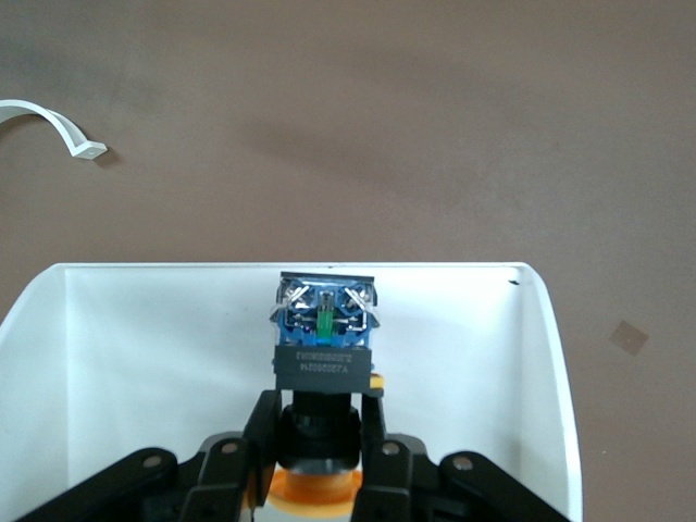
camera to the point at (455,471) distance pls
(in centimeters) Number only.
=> 10.5
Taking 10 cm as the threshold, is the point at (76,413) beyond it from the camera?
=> Yes.
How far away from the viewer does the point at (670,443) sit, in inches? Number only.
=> 15.9
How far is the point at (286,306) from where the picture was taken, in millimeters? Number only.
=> 143
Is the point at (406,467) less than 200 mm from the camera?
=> Yes.
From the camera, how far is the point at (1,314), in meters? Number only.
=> 0.475
